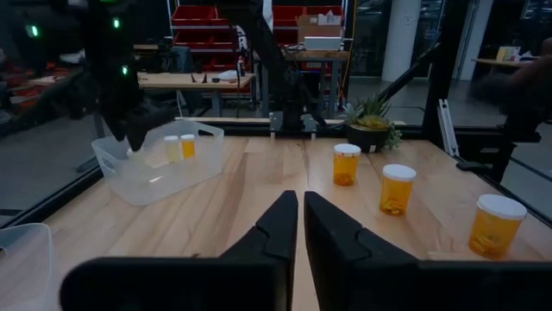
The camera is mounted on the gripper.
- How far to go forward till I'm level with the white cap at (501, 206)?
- 18.9 cm
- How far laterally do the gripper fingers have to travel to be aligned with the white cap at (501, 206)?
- right 25.1 cm
